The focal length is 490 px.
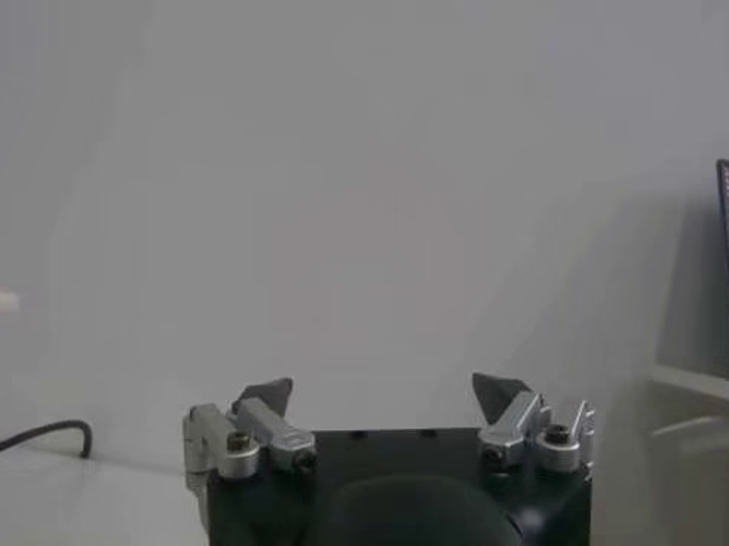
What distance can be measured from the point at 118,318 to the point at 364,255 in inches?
10.45

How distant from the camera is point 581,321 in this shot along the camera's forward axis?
0.594 metres

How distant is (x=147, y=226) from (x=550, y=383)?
0.491 metres

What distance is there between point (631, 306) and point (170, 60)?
0.606 m

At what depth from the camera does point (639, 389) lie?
60.4cm

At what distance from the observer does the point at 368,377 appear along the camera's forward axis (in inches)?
21.55

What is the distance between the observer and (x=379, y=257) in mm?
550

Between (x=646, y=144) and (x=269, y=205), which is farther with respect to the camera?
(x=646, y=144)

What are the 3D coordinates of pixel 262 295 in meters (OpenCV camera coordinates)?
(-0.110, 0.025, 0.528)

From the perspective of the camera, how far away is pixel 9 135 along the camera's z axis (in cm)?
49.3

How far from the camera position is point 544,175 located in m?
0.587

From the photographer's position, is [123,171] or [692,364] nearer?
[123,171]

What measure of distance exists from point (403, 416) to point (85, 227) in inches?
15.49

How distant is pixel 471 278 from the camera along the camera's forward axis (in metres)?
0.569

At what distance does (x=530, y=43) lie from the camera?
58.1cm

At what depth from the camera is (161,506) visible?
430 millimetres

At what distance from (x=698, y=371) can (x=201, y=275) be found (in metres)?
0.624

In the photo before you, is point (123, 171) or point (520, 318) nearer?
point (123, 171)

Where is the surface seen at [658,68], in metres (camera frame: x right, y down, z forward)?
(0.380, -0.263, 0.625)

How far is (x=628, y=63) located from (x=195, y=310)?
606mm

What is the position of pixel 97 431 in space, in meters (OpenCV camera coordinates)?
(-0.274, 0.162, 0.498)
